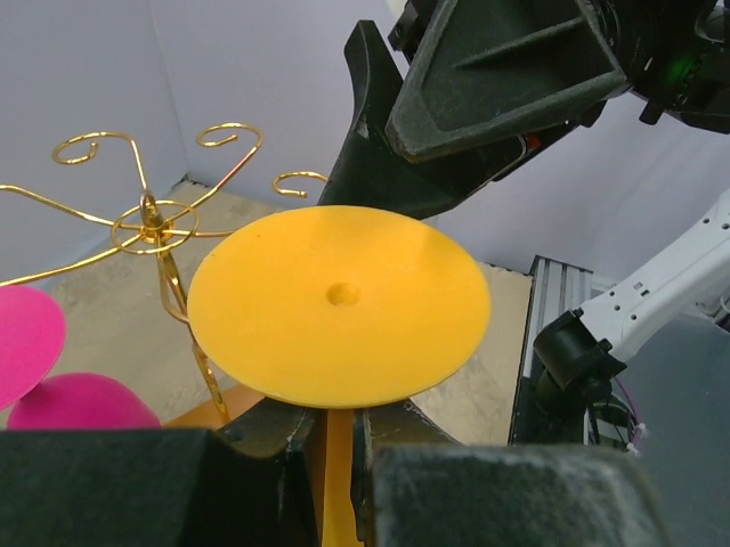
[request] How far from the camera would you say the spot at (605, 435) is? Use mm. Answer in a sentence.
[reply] From the lens, the spot at (605, 435) is about 540 mm away.
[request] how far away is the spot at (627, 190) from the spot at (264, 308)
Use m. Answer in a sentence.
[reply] Taking depth into account, the spot at (264, 308) and the spot at (627, 190) are 0.701 m apart.
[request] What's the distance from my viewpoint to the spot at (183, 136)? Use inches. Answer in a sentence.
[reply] Measured from the camera, the spot at (183, 136) is 35.6 in away.
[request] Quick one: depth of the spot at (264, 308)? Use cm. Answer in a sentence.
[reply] The spot at (264, 308) appears at a camera distance of 10.6 cm.
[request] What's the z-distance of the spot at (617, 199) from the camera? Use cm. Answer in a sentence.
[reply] The distance from the camera to the spot at (617, 199) is 67.1 cm.
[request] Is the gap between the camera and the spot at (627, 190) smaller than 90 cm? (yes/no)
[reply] Yes
